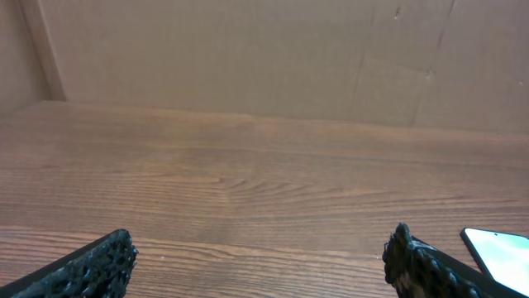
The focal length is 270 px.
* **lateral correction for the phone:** right
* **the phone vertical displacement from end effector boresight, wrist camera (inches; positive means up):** -6
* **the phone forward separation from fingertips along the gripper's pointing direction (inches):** 6
